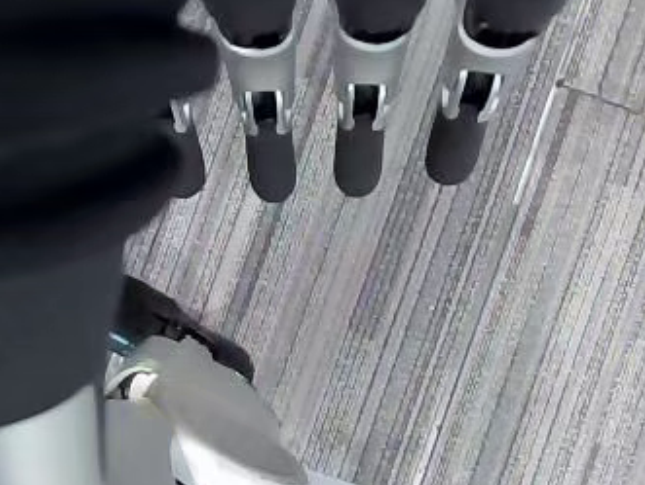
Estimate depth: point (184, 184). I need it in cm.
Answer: About 18.6cm.
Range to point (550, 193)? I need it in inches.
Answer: That's 23.9in.
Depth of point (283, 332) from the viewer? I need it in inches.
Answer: It's about 22.3in away.
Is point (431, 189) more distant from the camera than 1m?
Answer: no
